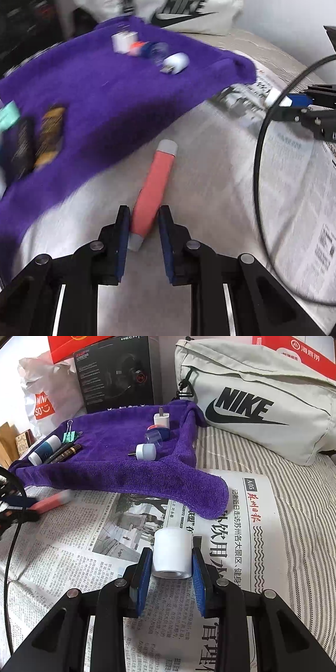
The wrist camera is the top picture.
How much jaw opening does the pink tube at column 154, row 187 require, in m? Width-wise, the pink tube at column 154, row 187 comes in at 0.017 m.
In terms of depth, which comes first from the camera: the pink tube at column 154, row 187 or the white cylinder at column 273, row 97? Of the pink tube at column 154, row 187 and the white cylinder at column 273, row 97, the camera is closer to the pink tube.
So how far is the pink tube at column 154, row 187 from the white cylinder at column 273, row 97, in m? The 3D distance between the pink tube at column 154, row 187 and the white cylinder at column 273, row 97 comes to 0.178 m.
